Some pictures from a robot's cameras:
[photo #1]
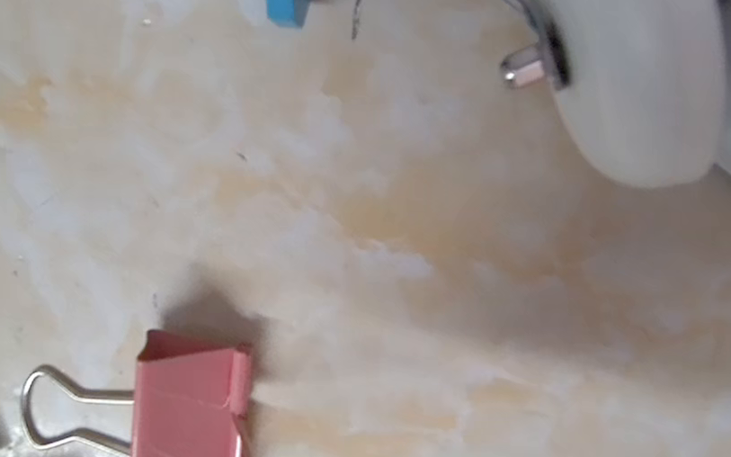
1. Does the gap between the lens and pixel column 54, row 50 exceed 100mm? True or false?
True.
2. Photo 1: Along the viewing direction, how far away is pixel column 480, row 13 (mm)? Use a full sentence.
Measured from the camera, pixel column 480, row 13 is 130mm away.
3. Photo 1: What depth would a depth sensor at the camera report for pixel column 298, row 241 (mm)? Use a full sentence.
The z-distance from the camera to pixel column 298, row 241 is 138mm.
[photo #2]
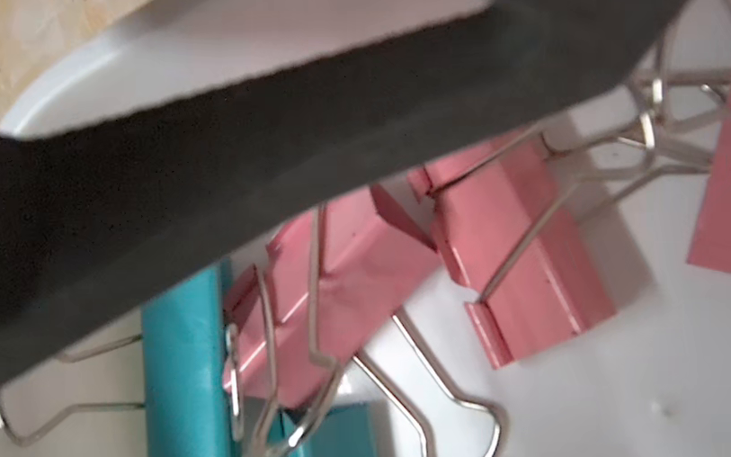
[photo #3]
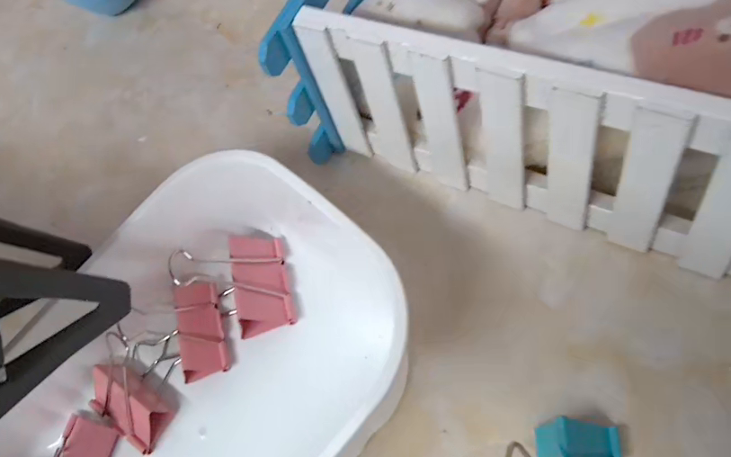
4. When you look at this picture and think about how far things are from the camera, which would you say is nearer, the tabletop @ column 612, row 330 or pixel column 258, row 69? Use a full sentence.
In this photo, of the tabletop @ column 612, row 330 and pixel column 258, row 69, the one closer to the camera is the tabletop @ column 612, row 330.
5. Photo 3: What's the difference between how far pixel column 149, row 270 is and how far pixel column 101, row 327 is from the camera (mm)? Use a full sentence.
Pixel column 149, row 270 sits deeper in the scene than pixel column 101, row 327, by 53mm.
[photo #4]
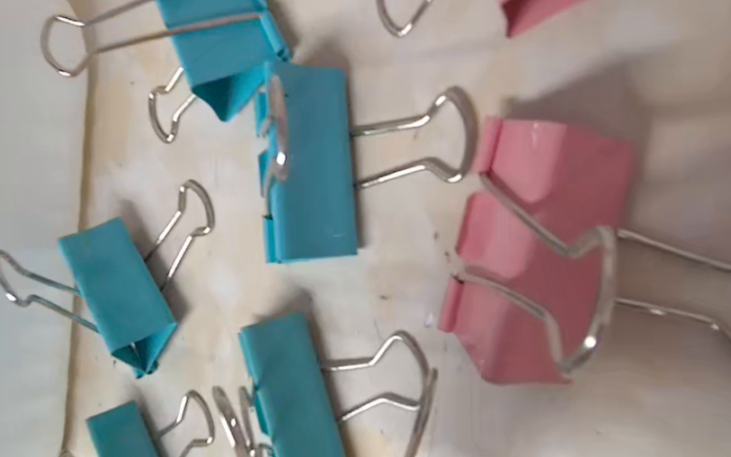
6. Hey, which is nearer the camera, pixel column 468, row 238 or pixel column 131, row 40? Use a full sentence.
Of pixel column 131, row 40 and pixel column 468, row 238, the one nearer the lens is pixel column 468, row 238.
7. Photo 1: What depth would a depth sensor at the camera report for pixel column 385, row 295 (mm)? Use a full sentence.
In camera coordinates, pixel column 385, row 295 has a depth of 138mm.
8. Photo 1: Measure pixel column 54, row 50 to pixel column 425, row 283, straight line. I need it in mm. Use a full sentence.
Pixel column 425, row 283 lies at a distance from pixel column 54, row 50 of about 99mm.
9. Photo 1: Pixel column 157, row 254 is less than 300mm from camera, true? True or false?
True.
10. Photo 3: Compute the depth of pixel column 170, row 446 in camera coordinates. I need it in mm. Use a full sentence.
Pixel column 170, row 446 appears at a camera distance of 318mm.
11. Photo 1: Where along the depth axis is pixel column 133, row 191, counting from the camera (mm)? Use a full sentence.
Seen from the camera, pixel column 133, row 191 lies at a depth of 139mm.
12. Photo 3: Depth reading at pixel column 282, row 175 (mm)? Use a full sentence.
The image puts pixel column 282, row 175 at a depth of 300mm.
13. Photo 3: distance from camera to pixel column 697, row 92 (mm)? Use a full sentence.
Pixel column 697, row 92 is at a depth of 235mm.
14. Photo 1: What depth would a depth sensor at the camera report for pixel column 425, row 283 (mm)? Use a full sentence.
In camera coordinates, pixel column 425, row 283 has a depth of 138mm.
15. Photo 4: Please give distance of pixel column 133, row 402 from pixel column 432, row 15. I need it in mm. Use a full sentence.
The segment joining pixel column 133, row 402 and pixel column 432, row 15 has a length of 175mm.
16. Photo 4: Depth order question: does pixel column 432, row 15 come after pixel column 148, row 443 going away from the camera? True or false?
False.
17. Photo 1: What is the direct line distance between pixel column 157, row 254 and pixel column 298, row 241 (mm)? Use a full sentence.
The actual distance between pixel column 157, row 254 and pixel column 298, row 241 is close to 34mm.
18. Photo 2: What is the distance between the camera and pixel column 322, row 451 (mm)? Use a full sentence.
The depth of pixel column 322, row 451 is 133mm.
